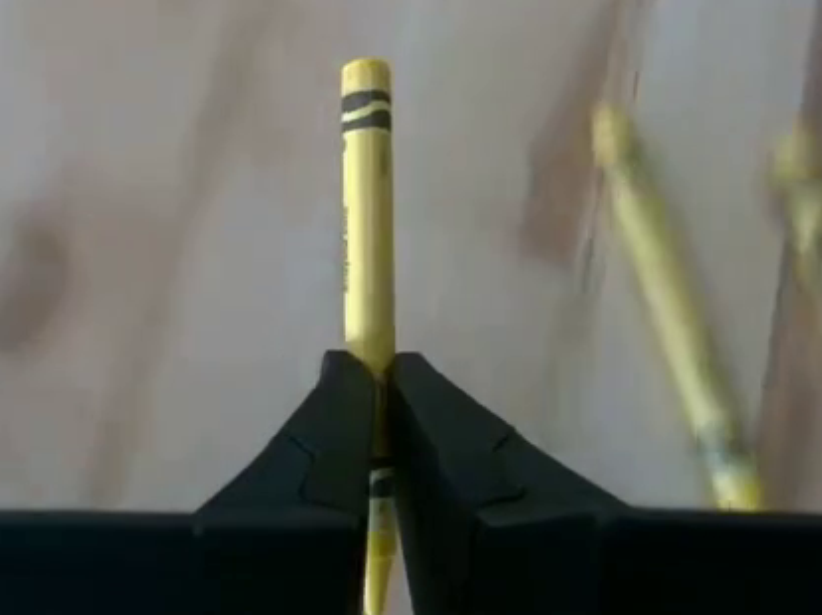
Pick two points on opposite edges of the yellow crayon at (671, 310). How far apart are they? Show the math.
Real size ≈ 1.1 cm
Edges: (649, 319), (698, 301)
Size in the image = √((698 − 649)² + (319 − 301)²) = 52 px
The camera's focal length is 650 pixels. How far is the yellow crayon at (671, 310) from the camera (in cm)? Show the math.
Distance = focal length × real size / size in the image = 650 × 1.1 / 52 = 13.8 cm
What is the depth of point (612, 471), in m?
0.13
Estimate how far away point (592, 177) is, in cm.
14.2
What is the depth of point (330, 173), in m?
0.14
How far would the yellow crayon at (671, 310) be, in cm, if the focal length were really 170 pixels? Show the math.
Distance = focal length × real size / size in the image = 170 × 1.1 / 52 = 3.6 cm
